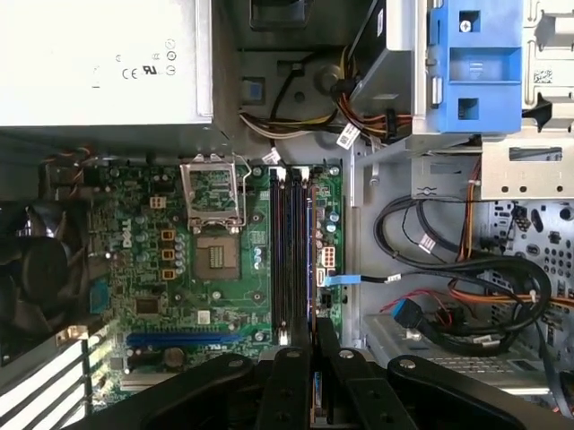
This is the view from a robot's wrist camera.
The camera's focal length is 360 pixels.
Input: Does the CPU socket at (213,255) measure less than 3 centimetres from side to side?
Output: No.
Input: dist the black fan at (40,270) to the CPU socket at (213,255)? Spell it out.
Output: Fourteen centimetres.
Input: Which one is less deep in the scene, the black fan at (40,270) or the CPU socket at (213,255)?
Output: The black fan.
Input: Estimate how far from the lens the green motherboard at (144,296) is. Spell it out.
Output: Thirty-three centimetres.
